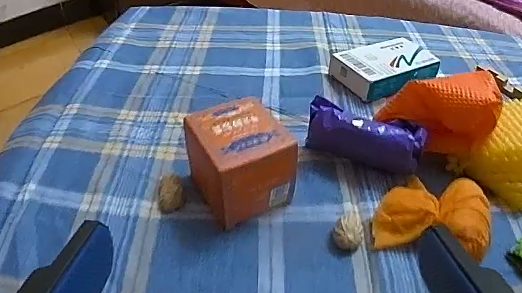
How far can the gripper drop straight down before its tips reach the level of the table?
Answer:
~6.9 centimeters
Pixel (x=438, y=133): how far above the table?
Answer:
~3.0 centimeters
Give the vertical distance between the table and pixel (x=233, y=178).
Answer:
~3.7 centimeters
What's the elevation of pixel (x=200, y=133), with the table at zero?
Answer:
~4.4 centimeters
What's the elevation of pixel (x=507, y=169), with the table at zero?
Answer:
~2.1 centimeters
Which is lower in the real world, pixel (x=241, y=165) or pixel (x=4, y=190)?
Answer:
Pixel (x=4, y=190)
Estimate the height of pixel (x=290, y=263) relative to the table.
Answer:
~0.0 centimeters
